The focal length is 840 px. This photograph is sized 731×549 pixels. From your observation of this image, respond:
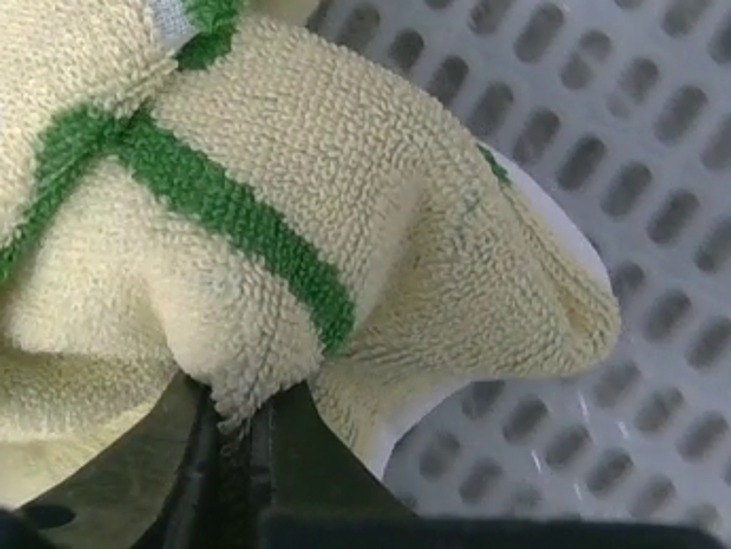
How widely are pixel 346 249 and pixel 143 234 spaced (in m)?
0.029

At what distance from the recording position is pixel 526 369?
0.141 metres

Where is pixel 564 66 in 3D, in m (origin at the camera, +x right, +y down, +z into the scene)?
(0.035, -0.037, 0.152)

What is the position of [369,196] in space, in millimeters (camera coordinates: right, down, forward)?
(0, -11, 119)

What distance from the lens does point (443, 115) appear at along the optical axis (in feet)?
0.409

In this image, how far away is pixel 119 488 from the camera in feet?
0.264

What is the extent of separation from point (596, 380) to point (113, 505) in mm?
111

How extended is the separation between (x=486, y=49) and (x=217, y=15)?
0.188ft

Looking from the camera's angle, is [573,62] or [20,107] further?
[573,62]

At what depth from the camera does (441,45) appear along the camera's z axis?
0.502ft

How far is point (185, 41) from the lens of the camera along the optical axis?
0.371ft

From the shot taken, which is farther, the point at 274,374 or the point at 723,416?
the point at 723,416

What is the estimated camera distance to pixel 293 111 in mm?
117

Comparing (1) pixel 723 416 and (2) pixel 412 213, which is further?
(1) pixel 723 416

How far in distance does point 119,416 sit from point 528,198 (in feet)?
0.250

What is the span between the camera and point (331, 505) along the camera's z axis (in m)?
0.078

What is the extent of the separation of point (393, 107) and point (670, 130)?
5.9 centimetres

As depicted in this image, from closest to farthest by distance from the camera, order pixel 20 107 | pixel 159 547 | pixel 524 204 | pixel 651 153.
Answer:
pixel 159 547 < pixel 20 107 < pixel 524 204 < pixel 651 153

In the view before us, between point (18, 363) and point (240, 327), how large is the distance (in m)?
0.044

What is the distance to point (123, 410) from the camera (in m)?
0.137

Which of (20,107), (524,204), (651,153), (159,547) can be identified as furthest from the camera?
(651,153)

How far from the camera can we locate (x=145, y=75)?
112 millimetres

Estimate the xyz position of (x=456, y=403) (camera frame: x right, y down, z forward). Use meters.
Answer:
(0.018, 0.025, 0.168)
